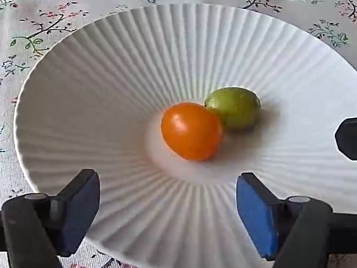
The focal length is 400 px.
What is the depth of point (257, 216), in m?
0.11
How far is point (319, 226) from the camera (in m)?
0.09
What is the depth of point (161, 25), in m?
0.29
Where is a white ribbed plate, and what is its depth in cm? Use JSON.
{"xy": [95, 96], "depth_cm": 24.2}
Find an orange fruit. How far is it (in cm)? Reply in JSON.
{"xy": [189, 131], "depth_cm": 21.8}
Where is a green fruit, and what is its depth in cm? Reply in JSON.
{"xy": [234, 108], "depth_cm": 23.2}
